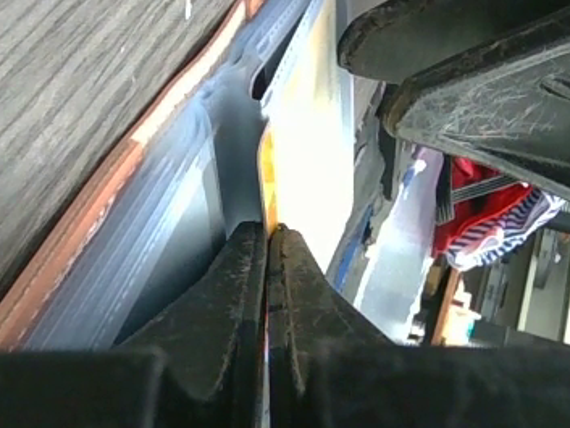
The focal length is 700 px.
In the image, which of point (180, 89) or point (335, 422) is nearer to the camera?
point (335, 422)

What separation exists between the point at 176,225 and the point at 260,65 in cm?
3.8

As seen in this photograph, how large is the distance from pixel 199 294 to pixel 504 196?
0.695 m

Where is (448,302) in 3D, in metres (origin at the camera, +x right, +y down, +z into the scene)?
(0.699, 0.376, 3.047)

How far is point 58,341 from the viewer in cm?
9.3

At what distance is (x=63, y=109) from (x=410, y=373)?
70 mm

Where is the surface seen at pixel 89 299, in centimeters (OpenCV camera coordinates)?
(-2.6, 1.1, 9.5)

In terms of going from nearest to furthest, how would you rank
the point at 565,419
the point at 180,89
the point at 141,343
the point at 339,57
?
the point at 565,419
the point at 141,343
the point at 180,89
the point at 339,57

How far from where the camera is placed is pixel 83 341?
9.5cm

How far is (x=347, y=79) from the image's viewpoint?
0.191 meters

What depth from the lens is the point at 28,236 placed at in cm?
9.2

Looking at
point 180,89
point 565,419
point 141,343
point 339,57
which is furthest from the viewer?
point 339,57

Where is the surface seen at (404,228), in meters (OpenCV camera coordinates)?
(0.082, 0.009, 0.486)

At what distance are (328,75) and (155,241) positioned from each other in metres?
0.084

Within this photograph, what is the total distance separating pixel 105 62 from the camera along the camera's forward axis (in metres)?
0.097

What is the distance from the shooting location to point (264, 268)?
118 millimetres

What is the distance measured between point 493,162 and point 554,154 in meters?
0.022

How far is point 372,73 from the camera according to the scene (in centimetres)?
17.5

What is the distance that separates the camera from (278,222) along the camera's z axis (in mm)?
149

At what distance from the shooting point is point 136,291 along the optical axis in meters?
0.101

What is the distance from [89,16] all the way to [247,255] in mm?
50

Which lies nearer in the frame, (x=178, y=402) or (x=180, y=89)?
(x=178, y=402)

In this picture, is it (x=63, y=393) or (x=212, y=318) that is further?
(x=212, y=318)
